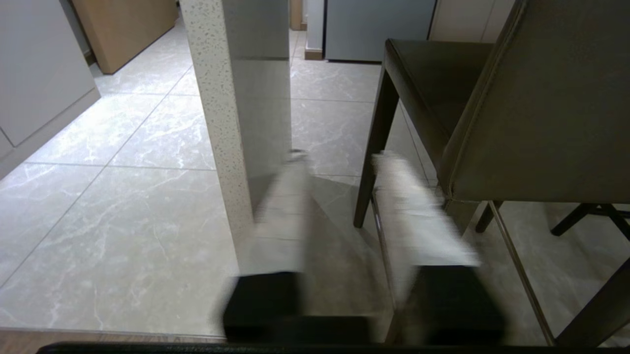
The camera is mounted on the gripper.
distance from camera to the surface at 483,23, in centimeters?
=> 190.3 centimeters
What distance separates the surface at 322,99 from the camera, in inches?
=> 63.7 inches
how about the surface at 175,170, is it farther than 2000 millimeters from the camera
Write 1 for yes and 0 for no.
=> 0
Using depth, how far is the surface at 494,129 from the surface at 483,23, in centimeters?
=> 203.7 centimeters
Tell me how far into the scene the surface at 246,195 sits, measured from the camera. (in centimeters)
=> 45.0 centimeters
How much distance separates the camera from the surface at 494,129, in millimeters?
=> 283 millimeters
